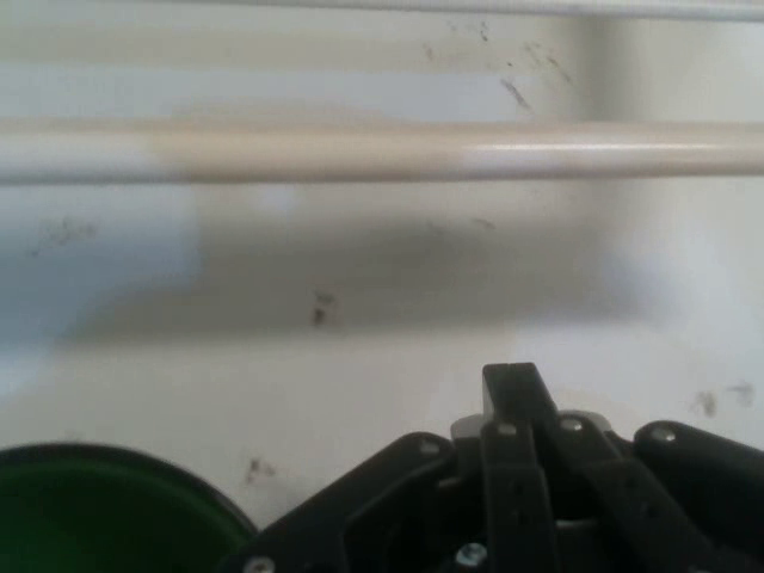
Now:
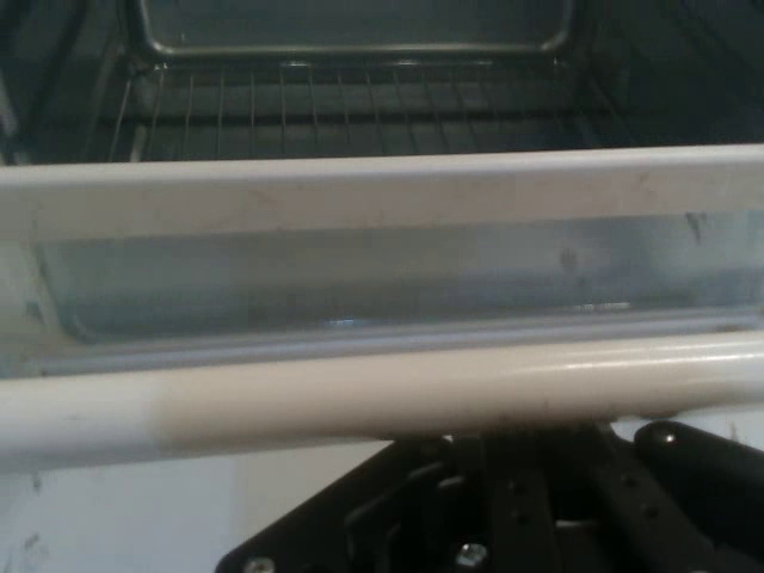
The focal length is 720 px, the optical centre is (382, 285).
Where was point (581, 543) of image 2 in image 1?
on the gripper
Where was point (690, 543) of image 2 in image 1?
on the gripper
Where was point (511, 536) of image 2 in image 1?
on the gripper
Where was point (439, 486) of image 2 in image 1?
moved
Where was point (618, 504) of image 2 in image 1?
on the gripper
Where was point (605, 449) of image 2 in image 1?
on the gripper
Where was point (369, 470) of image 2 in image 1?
on the gripper
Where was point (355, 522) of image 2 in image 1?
on the gripper
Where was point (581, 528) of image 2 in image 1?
on the gripper
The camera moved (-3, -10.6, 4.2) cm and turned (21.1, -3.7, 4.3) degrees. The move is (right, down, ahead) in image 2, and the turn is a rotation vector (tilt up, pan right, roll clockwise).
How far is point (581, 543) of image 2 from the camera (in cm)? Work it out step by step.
Match in image 1: it moves with the camera, so can't triangulate
Depth: about 11.1 cm
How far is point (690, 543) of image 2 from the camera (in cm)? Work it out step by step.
Match in image 1: it moves with the camera, so can't triangulate
Depth: about 9.6 cm
